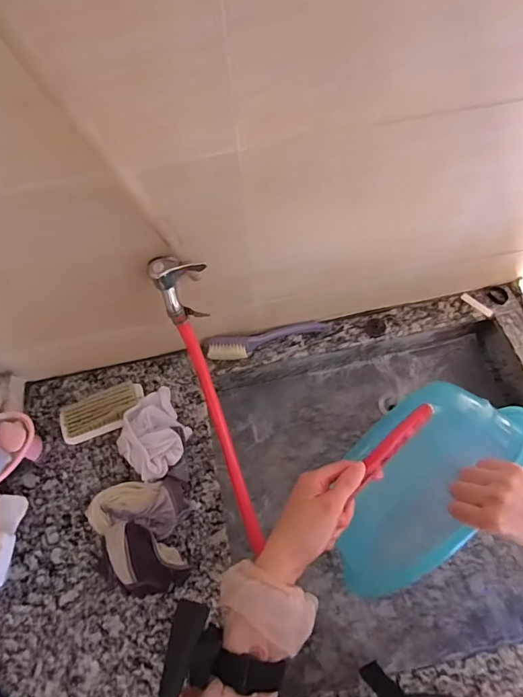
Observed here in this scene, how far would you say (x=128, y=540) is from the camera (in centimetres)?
60.2

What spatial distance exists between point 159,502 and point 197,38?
56.5 centimetres

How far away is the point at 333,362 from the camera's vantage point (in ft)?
3.079

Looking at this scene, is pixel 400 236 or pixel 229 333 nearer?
pixel 400 236

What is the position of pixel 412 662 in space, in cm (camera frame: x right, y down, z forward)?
(24.2, 50.2, 73.0)

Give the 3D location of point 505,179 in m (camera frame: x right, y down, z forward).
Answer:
(0.321, -0.221, 0.583)

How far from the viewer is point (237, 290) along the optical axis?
2.190 ft

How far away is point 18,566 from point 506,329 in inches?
34.72

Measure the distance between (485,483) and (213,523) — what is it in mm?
385

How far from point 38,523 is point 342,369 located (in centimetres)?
61.1

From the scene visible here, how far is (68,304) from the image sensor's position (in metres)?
0.748

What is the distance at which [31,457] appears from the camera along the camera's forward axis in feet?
2.382

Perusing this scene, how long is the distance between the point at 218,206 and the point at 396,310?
45.3cm

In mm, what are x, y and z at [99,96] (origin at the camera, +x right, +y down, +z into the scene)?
(-123, -192, 339)

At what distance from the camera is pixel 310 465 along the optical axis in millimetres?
872

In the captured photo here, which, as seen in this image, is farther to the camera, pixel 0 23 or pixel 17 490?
pixel 17 490

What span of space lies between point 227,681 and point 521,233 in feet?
2.221

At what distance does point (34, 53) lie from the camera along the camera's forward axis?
286mm

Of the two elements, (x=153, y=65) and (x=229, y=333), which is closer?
(x=153, y=65)

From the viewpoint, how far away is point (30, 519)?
27.13 inches

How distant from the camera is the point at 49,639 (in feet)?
2.023

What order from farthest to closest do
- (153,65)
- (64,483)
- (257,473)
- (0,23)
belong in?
1. (257,473)
2. (64,483)
3. (153,65)
4. (0,23)

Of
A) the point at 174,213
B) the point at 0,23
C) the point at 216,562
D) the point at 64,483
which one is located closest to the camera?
the point at 0,23
